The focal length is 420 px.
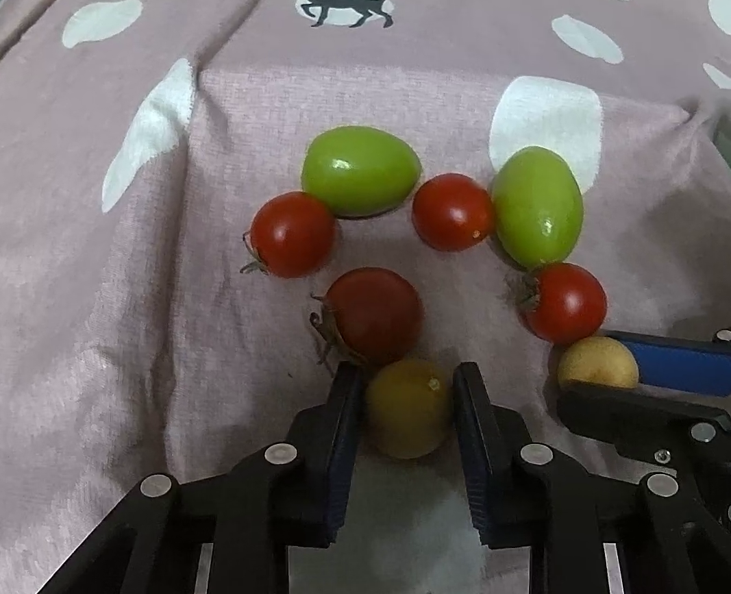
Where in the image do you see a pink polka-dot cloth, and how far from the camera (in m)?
[70, 291], 0.128 m

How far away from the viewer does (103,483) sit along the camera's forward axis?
0.08 metres

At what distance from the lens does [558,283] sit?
0.419ft

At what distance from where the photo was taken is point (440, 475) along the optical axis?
0.12 metres

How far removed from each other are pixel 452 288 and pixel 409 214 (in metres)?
0.03

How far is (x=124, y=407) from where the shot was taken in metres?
0.09

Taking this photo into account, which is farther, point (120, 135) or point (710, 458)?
point (120, 135)

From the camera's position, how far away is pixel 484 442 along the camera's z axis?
0.08 m

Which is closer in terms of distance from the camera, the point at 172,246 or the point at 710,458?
the point at 710,458

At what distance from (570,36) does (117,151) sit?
1.052 feet

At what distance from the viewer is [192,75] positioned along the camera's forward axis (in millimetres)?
144

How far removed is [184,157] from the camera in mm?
141

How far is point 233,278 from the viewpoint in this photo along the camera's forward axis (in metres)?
0.14

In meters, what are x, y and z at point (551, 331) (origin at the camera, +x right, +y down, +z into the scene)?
(0.061, 0.012, 0.130)

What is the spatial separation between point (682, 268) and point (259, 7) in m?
0.29

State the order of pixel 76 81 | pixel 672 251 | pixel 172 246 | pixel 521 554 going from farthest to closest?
pixel 76 81 > pixel 672 251 > pixel 172 246 > pixel 521 554

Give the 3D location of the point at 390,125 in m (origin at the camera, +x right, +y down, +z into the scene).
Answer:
(0.009, -0.071, 0.166)

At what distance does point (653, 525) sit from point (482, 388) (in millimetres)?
57

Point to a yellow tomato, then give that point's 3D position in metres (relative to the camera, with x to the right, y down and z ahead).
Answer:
[407,416], at (0.010, 0.031, 0.104)
